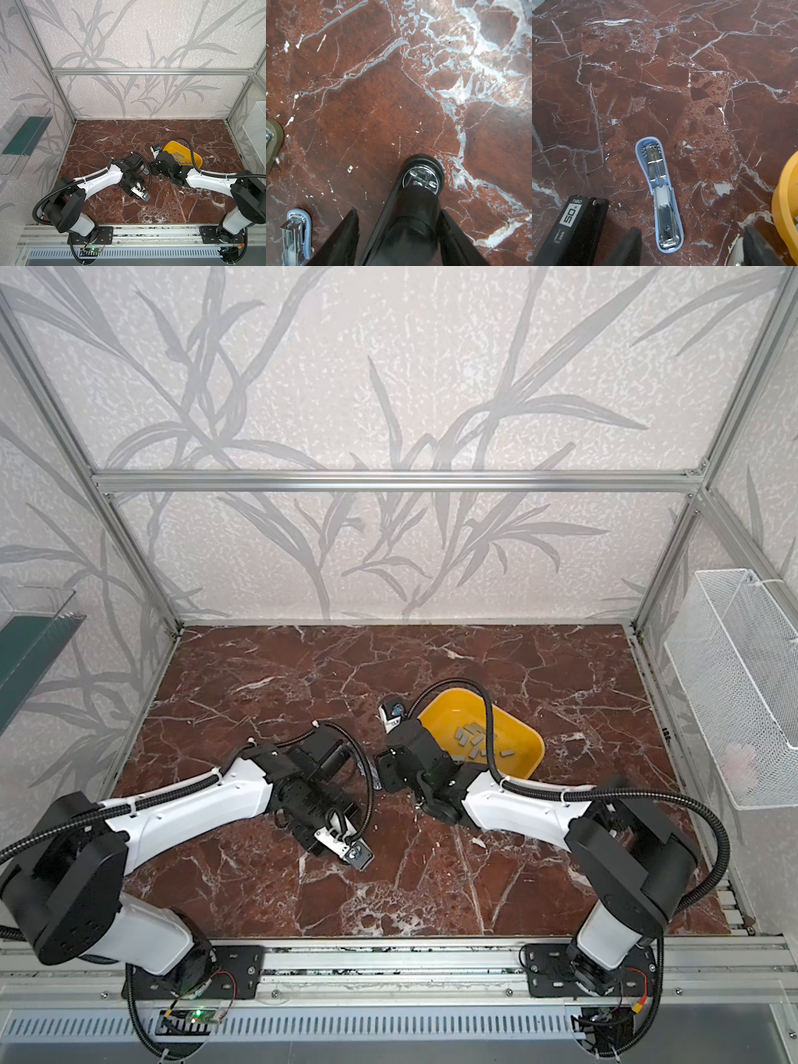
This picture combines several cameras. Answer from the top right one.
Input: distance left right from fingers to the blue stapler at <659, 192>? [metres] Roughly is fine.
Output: 0.03 metres left.
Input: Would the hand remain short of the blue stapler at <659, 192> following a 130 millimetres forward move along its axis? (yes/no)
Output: no
